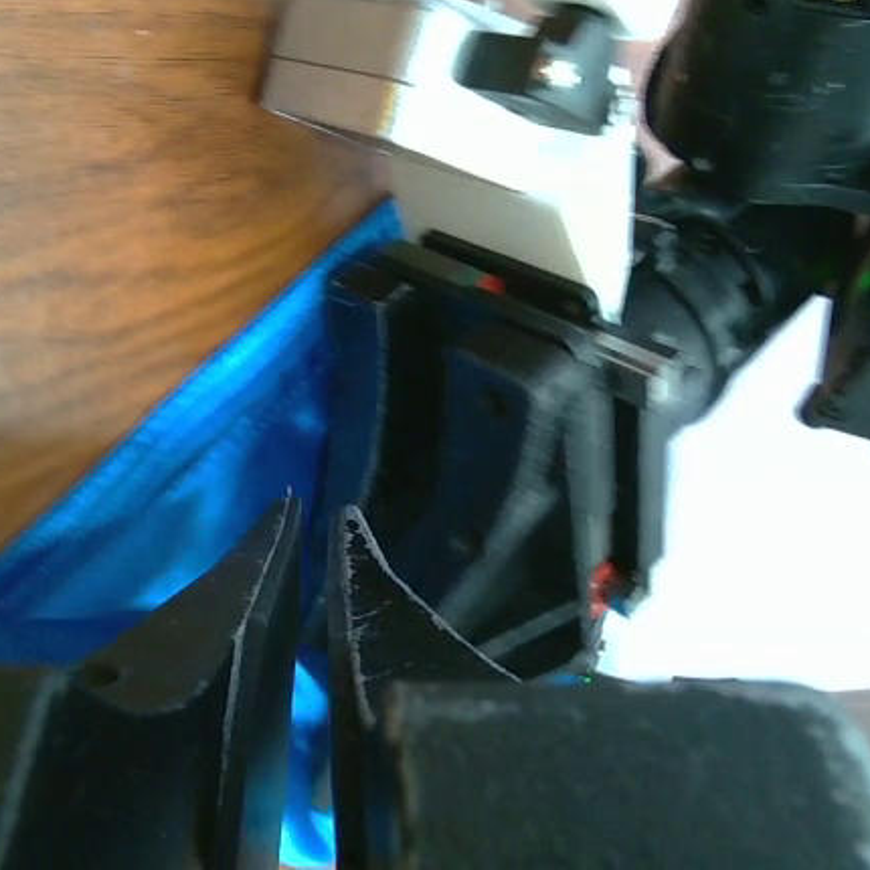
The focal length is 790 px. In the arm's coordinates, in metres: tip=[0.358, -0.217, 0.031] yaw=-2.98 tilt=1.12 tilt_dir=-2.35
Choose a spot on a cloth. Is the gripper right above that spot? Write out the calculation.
Cloth: pixel (148, 520)
Spot straight below the gripper: (215, 494)
Offset right in the picture ≈ -0.019 m
Offset up in the picture ≈ 0.002 m
Picture right, in the arm's axes = (cos(yaw), sin(yaw)) = (cos(-2.98), sin(-2.98)) = (-0.987, -0.161)
Picture up, in the arm's axes = (-sin(yaw), cos(yaw)) = (0.161, -0.987)
Move = offset right × picture right + offset up × picture up = -0.019 × (-0.987, -0.161) + 0.002 × (0.161, -0.987) = (0.019, 0.001) m
Goal = tip + move = (0.358, -0.217) + (0.019, 0.001) = (0.377, -0.216) m
Distance to move = √(0.019² + 0.001²) = 0.019 m
Lined up (within 0.02 m)? 0.019 < 0.02, so yes
